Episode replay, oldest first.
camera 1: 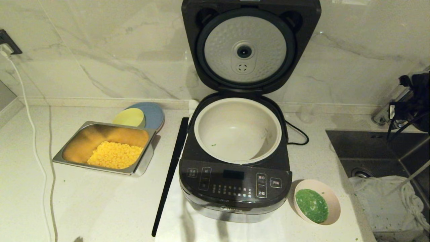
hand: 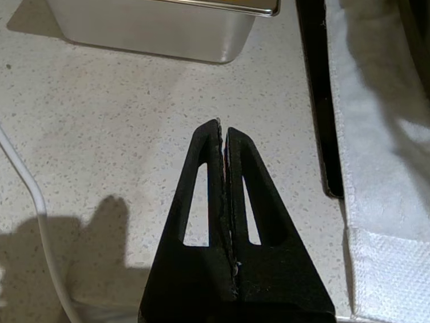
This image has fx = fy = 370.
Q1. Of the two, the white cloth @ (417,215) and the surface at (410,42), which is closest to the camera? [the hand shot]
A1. Going with the white cloth @ (417,215).

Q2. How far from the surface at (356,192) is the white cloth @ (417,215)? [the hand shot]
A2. Somewhere around 0.052 m.

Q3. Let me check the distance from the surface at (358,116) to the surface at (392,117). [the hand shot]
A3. It comes to 0.035 m.

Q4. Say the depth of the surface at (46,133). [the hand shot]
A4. That's 0.338 m.

